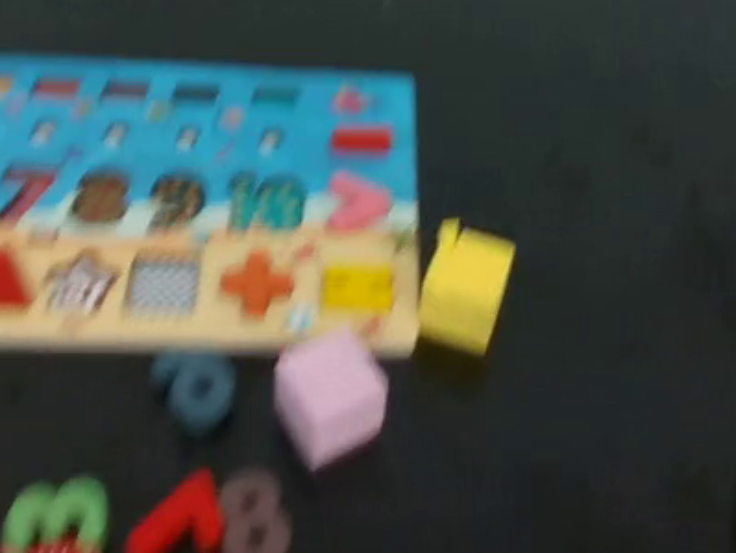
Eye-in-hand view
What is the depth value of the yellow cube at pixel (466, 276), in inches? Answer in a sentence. Along the camera's viewing axis, the yellow cube at pixel (466, 276) is 19.6in out.
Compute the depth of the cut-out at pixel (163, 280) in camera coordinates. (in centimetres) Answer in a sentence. In this image, the depth of the cut-out at pixel (163, 280) is roughly 52.2cm.
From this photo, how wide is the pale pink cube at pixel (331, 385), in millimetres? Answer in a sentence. Edge to edge, the pale pink cube at pixel (331, 385) spans 46mm.
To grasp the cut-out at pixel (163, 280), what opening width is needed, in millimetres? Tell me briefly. The cut-out at pixel (163, 280) is roughly 32mm across.
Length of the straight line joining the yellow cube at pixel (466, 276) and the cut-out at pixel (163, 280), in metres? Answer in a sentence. The cut-out at pixel (163, 280) lies at a distance from the yellow cube at pixel (466, 276) of about 0.142m.
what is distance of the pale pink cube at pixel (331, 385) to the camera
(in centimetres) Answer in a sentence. The pale pink cube at pixel (331, 385) appears at a camera distance of 45.0cm.
